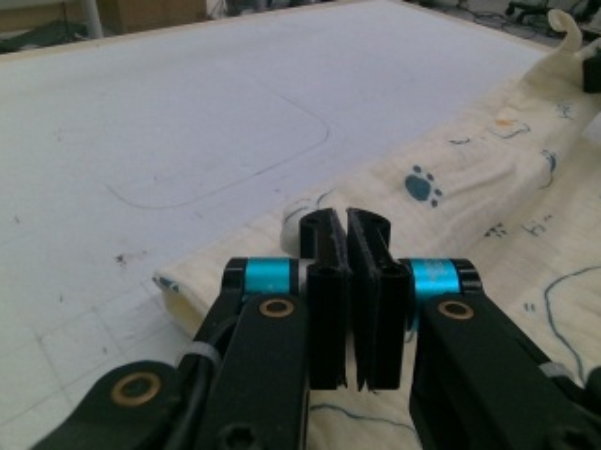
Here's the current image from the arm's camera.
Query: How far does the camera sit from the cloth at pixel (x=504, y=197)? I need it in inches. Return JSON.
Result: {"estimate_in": 7.6}
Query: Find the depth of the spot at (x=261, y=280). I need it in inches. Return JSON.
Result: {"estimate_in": 3.3}
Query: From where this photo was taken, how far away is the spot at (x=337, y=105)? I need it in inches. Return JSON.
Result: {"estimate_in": 11.9}
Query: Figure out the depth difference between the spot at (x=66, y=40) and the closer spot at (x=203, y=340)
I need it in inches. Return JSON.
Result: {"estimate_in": 72.0}
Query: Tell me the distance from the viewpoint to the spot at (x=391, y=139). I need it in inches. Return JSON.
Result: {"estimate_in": 10.7}
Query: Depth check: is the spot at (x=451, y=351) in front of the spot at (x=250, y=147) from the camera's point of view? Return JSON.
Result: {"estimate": true}
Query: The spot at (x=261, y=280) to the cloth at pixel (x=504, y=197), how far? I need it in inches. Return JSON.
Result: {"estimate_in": 6.0}
